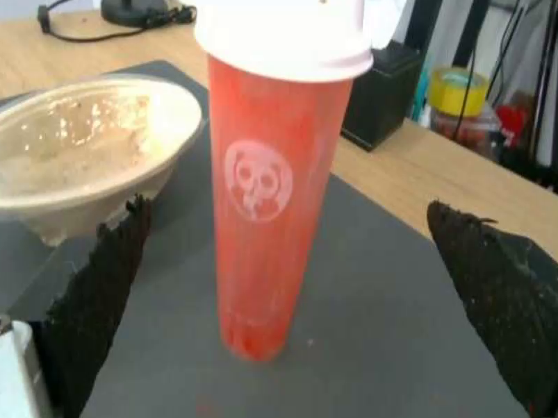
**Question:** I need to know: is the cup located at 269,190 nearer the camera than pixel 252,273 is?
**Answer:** Yes

